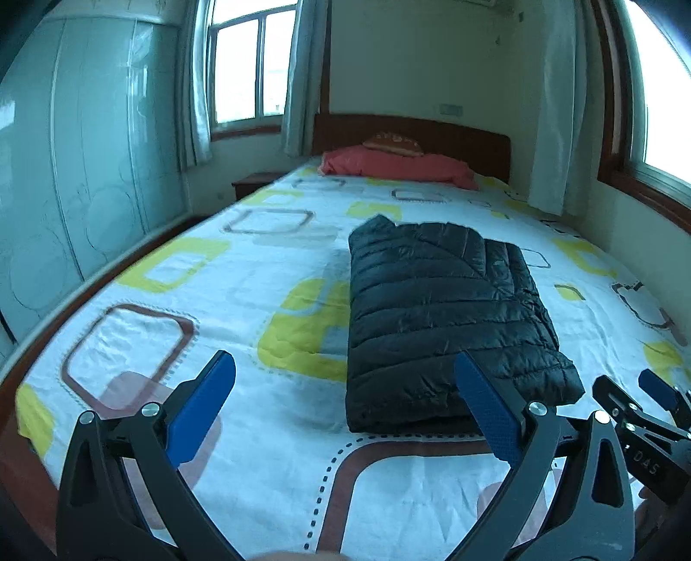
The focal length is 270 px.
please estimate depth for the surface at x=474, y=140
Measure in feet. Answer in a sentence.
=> Seen from the camera, the surface at x=474, y=140 lies at a depth of 5.0 ft.
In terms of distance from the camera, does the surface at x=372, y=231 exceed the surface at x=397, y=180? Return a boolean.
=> False
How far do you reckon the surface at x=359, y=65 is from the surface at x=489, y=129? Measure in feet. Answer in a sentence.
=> The estimated distance from the surface at x=489, y=129 to the surface at x=359, y=65 is 3.5 ft.
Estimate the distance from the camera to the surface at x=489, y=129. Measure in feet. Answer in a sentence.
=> Seen from the camera, the surface at x=489, y=129 lies at a depth of 5.0 ft.
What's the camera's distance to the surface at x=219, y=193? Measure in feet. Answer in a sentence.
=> In camera coordinates, the surface at x=219, y=193 has a depth of 7.1 ft.
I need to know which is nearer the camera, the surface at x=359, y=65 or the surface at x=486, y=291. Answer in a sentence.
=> In this photo, of the surface at x=359, y=65 and the surface at x=486, y=291, the one closer to the camera is the surface at x=486, y=291.
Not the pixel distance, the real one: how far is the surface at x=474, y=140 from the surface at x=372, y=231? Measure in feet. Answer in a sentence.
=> The actual distance between the surface at x=474, y=140 and the surface at x=372, y=231 is close to 5.3 ft.
